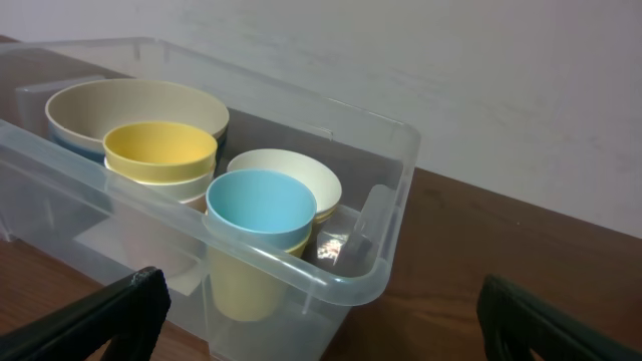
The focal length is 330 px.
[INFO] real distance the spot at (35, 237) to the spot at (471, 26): 58.3 cm
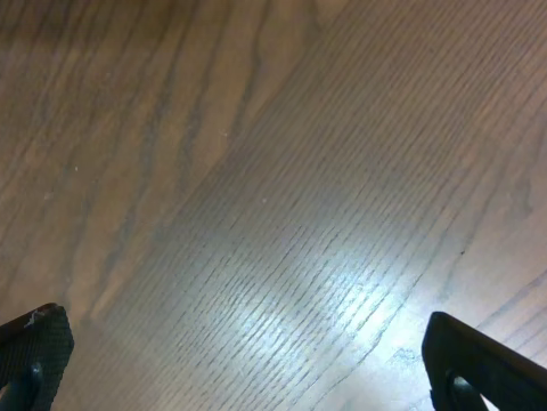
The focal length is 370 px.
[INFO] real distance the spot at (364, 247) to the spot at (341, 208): 3.1 cm
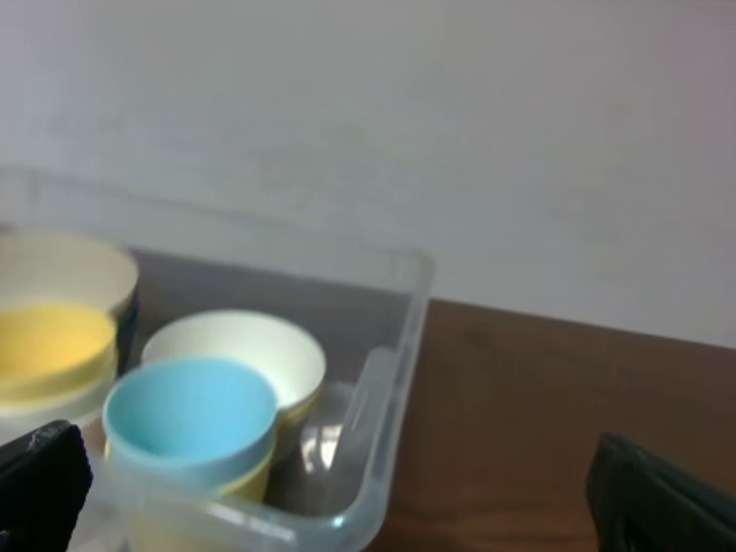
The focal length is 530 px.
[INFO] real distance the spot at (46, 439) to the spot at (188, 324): 28.5 cm
